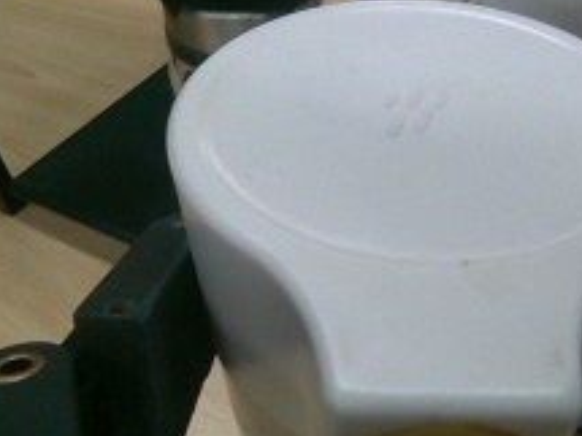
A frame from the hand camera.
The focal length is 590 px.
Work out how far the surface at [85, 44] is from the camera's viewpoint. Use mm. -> About 410mm
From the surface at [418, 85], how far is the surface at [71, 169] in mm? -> About 266mm
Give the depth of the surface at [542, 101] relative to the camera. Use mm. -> About 60mm
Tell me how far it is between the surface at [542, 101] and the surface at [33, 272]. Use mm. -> About 254mm
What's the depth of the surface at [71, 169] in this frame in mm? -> About 300mm
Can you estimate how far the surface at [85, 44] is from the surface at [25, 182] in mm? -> About 156mm
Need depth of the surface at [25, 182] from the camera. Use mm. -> About 292mm
